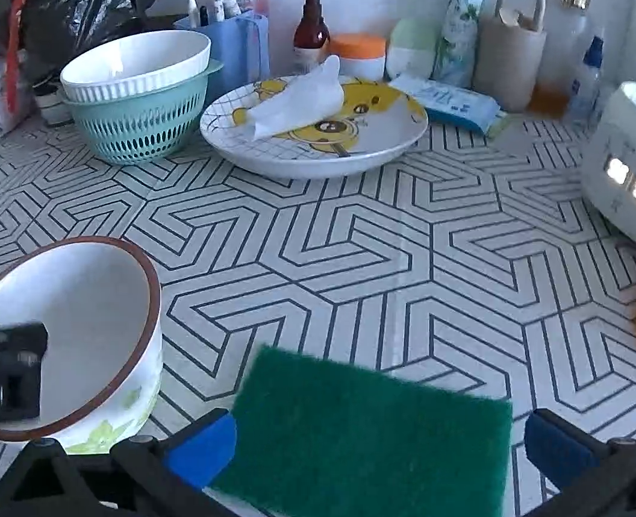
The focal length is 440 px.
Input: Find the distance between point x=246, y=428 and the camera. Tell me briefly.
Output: Roughly 0.205 m.
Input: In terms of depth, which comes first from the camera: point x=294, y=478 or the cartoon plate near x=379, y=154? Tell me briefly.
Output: Point x=294, y=478, I think.
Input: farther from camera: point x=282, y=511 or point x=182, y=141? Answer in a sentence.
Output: Point x=182, y=141 is the farther one.
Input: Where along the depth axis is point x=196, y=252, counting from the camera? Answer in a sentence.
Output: The depth is 0.308 m.
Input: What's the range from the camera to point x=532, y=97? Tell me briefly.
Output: Depth: 0.502 m.
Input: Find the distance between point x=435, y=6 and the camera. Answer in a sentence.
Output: The camera is 0.496 m from point x=435, y=6.
